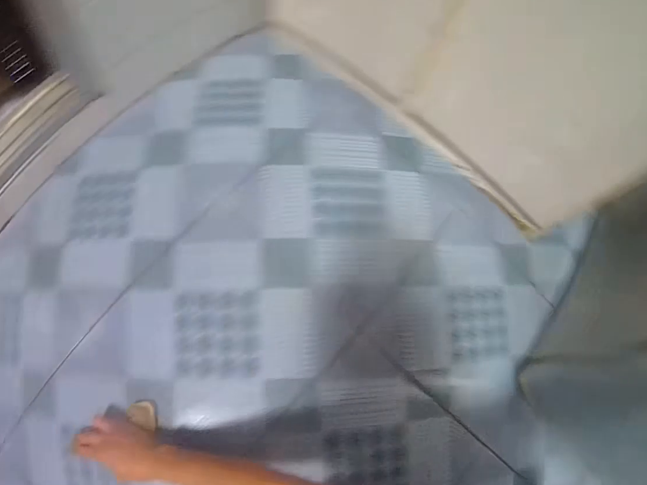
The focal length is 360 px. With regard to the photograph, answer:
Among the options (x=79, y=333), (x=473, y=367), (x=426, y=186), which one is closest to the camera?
(x=79, y=333)

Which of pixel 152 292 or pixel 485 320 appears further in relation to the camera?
pixel 485 320

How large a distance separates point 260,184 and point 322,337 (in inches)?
10.71

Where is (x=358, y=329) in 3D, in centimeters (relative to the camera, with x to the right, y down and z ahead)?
(5.4, 13.4, 54.1)

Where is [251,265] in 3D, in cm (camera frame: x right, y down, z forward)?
(-11.1, 3.4, 54.8)

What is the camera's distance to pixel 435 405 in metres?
0.52

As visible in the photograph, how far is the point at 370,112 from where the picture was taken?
670 millimetres

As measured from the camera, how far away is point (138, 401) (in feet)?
1.45

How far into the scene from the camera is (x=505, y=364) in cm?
56.5

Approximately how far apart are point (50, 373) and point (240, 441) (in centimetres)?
33.7

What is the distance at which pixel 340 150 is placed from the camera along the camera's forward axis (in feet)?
2.10

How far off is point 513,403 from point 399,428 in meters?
0.23

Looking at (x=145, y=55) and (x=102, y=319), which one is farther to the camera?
(x=145, y=55)

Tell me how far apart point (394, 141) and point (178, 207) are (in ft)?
1.33

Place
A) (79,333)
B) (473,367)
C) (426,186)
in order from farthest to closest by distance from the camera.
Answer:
(426,186) → (473,367) → (79,333)

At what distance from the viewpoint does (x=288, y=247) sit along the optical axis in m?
0.56

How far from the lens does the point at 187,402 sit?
453mm

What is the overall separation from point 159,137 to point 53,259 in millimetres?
293

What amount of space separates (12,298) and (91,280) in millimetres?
178

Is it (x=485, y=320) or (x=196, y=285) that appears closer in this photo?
(x=196, y=285)

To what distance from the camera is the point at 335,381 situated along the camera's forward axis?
0.50 meters

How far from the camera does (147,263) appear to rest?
525 mm

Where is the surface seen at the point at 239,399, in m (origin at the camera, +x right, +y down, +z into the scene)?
(-0.122, 0.222, 0.468)
